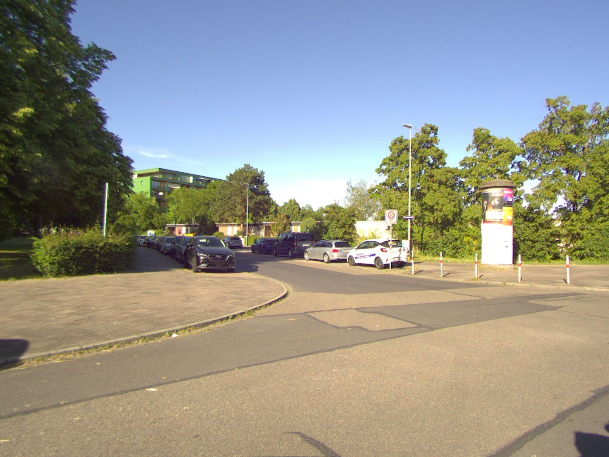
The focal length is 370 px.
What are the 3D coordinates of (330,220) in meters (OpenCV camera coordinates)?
(2.32, -0.67, 33.05)

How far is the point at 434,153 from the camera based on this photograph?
26372 millimetres

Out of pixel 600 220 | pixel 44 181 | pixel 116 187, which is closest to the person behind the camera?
pixel 44 181

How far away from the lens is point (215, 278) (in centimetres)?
1221

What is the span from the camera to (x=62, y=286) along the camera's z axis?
943 centimetres

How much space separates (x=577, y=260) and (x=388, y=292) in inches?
711

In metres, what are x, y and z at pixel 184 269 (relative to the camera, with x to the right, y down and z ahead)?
(-4.82, 1.59, 14.83)

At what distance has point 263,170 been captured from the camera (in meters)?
61.7

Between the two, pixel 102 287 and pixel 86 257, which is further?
pixel 86 257

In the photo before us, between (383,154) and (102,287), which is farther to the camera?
(383,154)

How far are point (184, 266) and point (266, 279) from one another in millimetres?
6873

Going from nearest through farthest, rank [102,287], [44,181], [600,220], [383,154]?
1. [102,287]
2. [44,181]
3. [600,220]
4. [383,154]

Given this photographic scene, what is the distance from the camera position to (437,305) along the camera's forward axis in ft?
27.1

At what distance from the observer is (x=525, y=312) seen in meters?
7.80

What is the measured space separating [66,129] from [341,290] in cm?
1287

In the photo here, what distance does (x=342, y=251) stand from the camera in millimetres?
23611

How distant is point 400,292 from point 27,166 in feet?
40.9

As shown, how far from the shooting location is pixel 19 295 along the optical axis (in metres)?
7.87

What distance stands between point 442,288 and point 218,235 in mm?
51677

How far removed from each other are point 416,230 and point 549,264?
28.8ft

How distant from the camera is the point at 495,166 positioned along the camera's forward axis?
2704 centimetres

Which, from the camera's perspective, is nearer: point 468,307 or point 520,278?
point 468,307

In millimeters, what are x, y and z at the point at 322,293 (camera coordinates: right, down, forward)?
(467, 1632, 9838)
